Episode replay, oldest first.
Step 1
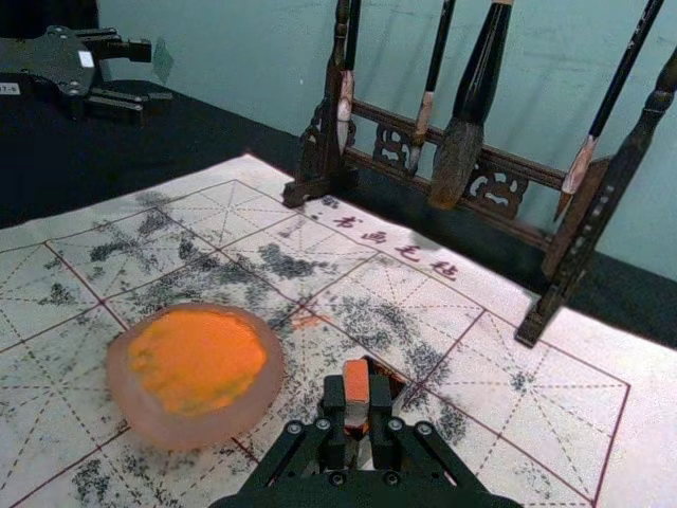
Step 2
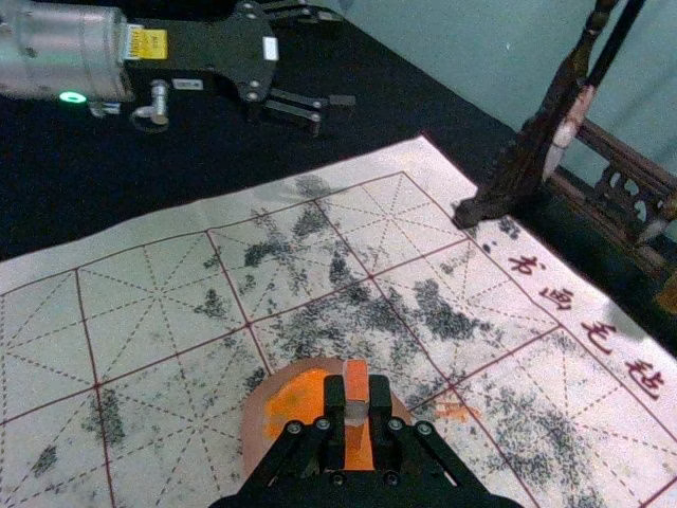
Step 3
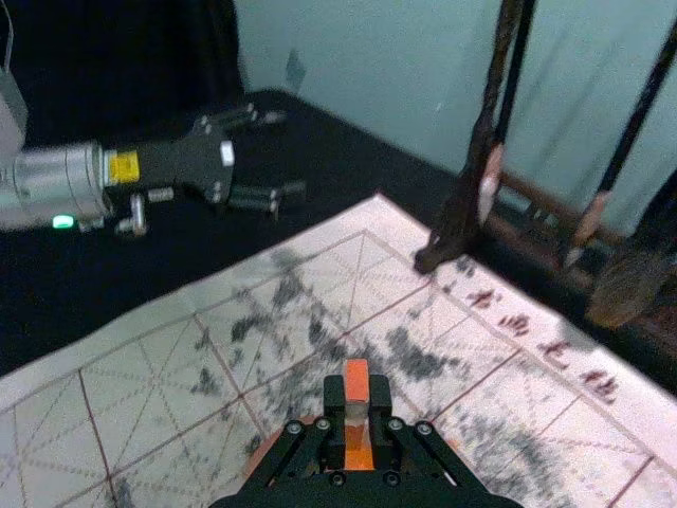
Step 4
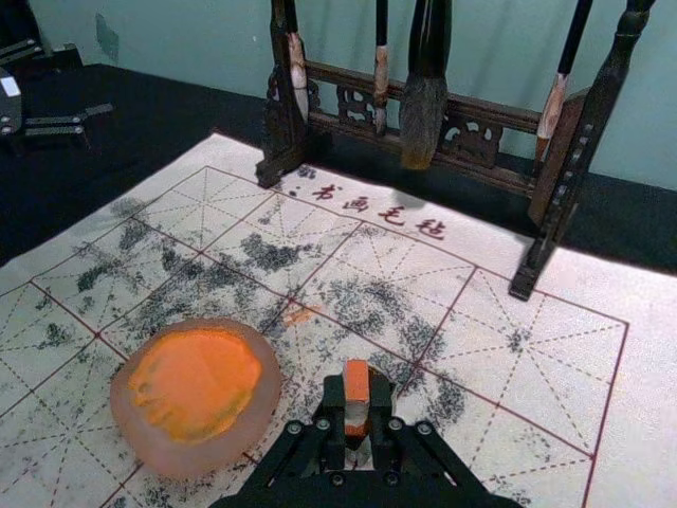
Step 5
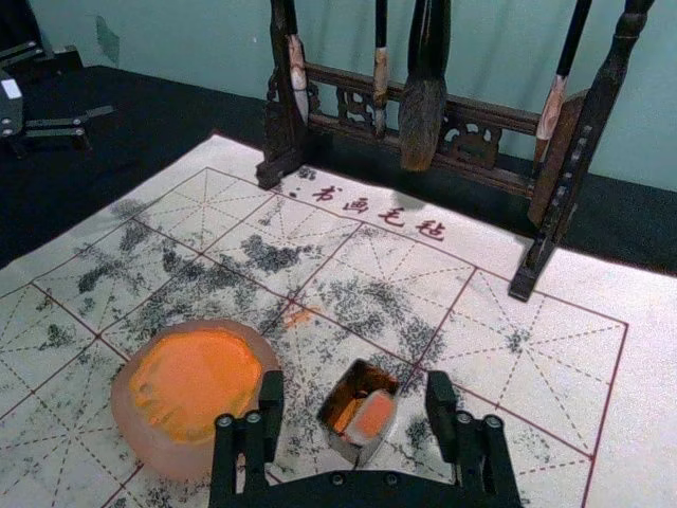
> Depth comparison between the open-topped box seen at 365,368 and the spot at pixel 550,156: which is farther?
spot at pixel 550,156
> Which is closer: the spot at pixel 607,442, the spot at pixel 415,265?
spot at pixel 607,442
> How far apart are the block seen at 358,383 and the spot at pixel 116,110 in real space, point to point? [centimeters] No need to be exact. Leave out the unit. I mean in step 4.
57
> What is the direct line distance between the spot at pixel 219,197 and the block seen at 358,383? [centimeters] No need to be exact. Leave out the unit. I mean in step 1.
32
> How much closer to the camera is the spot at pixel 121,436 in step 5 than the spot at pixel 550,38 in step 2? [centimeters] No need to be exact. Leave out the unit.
16
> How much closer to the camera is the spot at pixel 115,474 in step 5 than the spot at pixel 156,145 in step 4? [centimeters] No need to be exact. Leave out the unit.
26
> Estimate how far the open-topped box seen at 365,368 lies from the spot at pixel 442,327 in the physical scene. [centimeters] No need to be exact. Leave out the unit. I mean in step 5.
8
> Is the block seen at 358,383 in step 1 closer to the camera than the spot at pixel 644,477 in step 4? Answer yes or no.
yes
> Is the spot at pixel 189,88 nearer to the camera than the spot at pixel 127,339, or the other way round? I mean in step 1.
spot at pixel 127,339
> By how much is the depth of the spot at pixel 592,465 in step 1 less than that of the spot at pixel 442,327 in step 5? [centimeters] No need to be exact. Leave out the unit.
5
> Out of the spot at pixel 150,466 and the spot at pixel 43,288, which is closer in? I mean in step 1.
spot at pixel 150,466
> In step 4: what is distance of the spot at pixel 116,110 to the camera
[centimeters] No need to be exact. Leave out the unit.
57
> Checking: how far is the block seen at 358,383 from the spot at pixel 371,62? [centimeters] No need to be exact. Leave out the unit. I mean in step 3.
51
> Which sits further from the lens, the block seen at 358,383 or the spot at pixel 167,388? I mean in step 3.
spot at pixel 167,388
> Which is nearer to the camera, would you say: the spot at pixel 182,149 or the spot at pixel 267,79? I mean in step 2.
spot at pixel 267,79
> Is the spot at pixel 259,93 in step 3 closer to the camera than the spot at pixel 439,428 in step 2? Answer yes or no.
no
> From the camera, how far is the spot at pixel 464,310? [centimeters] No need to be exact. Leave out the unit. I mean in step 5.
28
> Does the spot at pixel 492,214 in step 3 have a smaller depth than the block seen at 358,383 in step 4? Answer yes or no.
no
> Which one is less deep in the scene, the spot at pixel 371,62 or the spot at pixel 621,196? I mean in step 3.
spot at pixel 621,196
